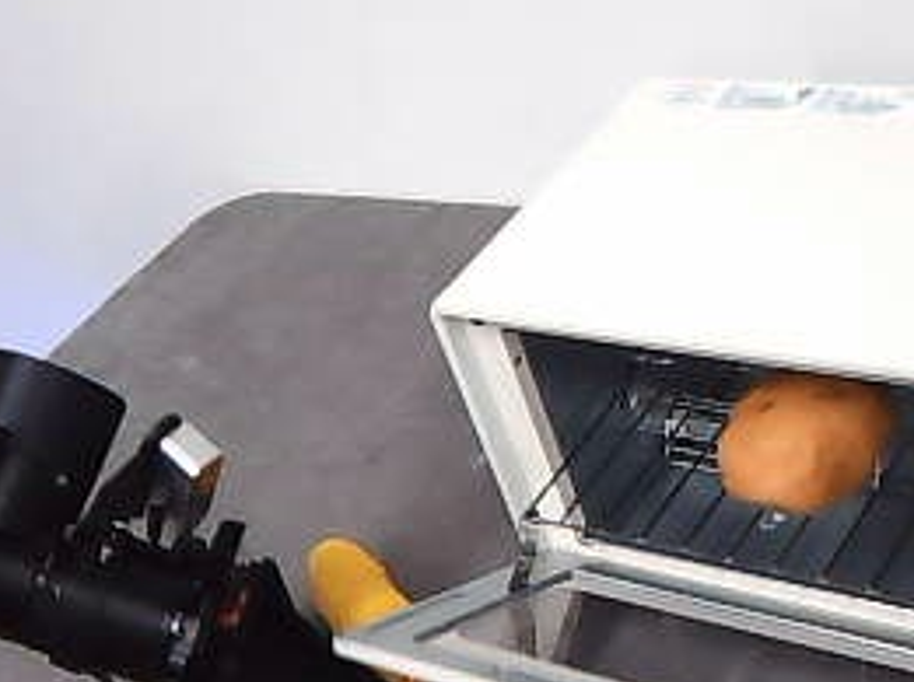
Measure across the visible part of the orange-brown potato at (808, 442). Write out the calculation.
Real size: about 6.8 cm
Endpoints: (725, 426), (880, 457)
Size in the image = sqrt((880 - 725)^2 + (457 - 426)^2) = 158 px
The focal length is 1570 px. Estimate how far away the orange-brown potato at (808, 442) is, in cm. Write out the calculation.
Depth = focal length * real size / size in the image = 1570 * 6.8 / 158 = 67.6 cm
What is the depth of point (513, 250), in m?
0.724
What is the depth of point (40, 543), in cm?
69.0
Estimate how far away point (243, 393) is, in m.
1.065
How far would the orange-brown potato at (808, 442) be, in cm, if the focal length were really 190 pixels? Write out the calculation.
Depth = focal length * real size / size in the image = 190 * 6.8 / 158 = 8.2 cm
